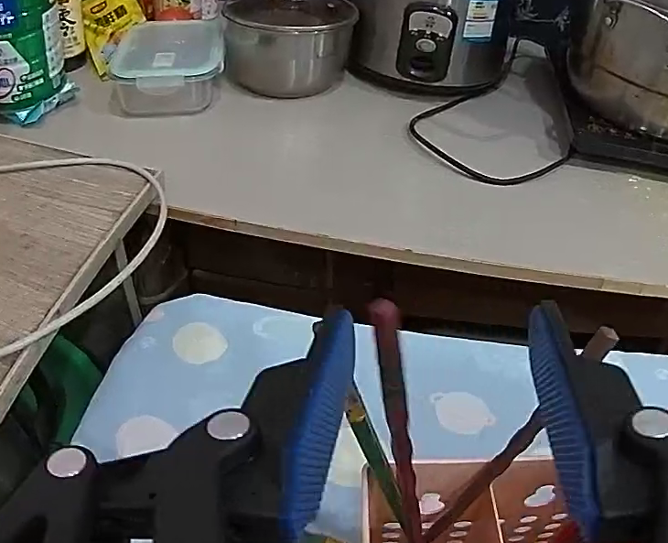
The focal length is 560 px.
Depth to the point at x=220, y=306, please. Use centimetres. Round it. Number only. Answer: 51
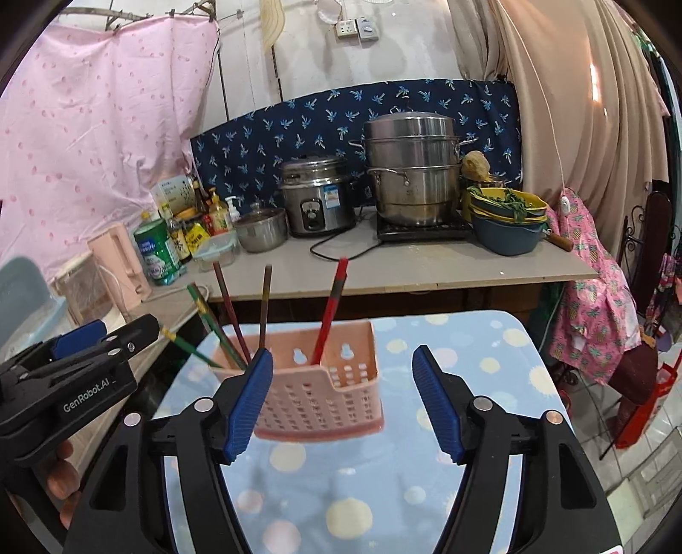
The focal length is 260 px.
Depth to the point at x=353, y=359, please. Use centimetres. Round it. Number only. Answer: 32
